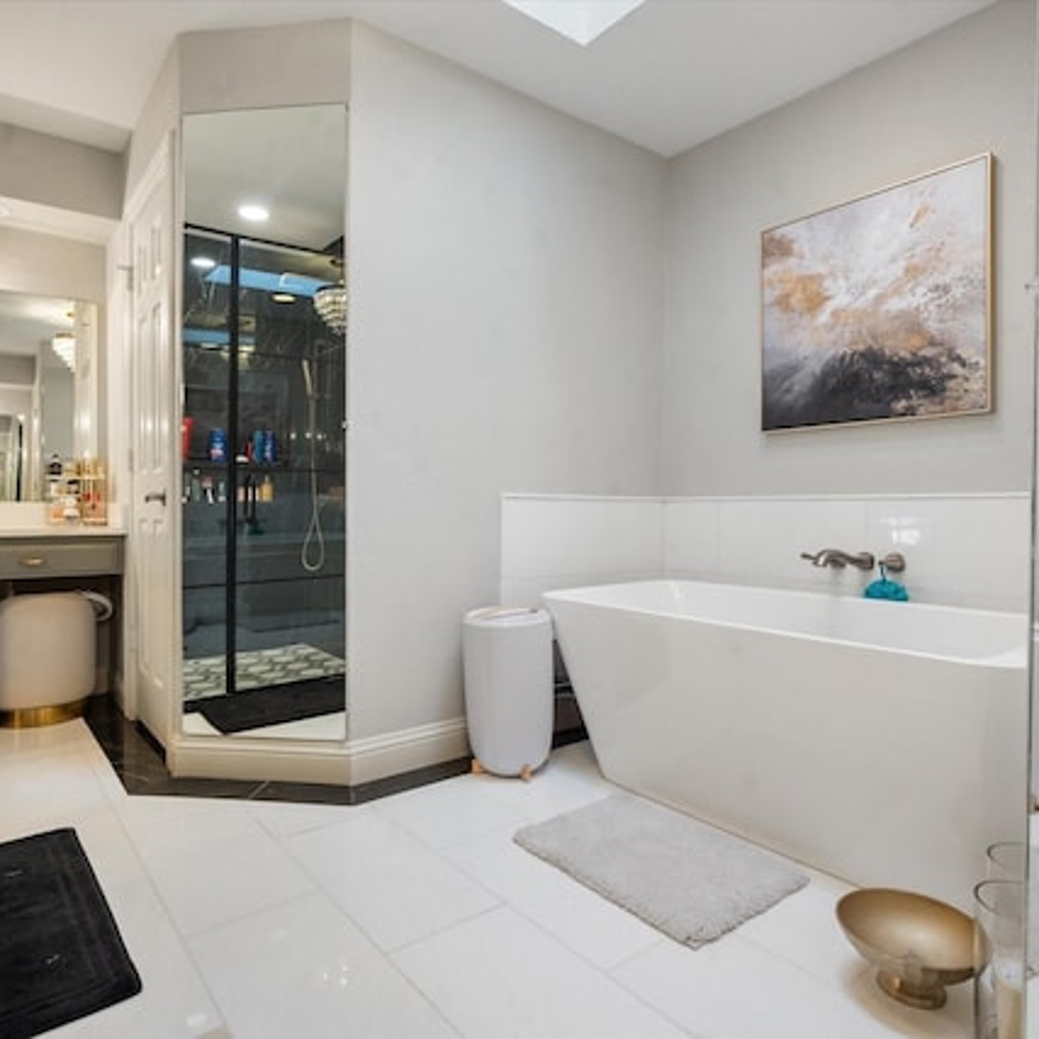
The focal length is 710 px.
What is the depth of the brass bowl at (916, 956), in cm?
148.8
